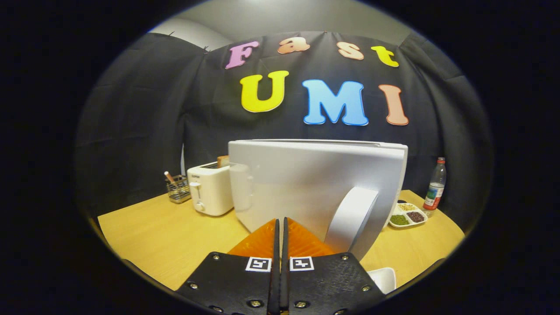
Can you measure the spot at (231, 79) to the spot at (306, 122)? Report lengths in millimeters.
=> 632
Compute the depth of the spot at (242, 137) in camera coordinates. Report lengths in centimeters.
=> 78.2
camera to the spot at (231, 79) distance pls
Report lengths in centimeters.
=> 77.2
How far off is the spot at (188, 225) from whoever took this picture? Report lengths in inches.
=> 11.7
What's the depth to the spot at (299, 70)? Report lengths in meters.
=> 0.678
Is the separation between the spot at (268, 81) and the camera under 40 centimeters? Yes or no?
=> No.
